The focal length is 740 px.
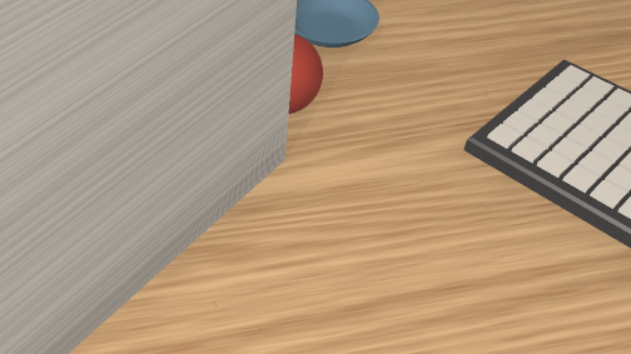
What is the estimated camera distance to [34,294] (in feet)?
1.132

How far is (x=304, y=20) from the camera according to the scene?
63.0cm

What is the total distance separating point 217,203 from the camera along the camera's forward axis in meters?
0.462

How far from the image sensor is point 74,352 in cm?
39.7

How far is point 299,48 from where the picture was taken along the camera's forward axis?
51.9cm

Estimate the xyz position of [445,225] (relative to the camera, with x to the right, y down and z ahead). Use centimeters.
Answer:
(8.2, 3.2, 48.7)

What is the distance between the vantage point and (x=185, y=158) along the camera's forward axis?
0.405m

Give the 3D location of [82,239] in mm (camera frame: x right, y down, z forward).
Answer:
(-116, 31, 357)

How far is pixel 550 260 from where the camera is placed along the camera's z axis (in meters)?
0.474

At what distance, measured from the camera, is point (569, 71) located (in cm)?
58.3

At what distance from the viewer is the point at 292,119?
0.548 metres
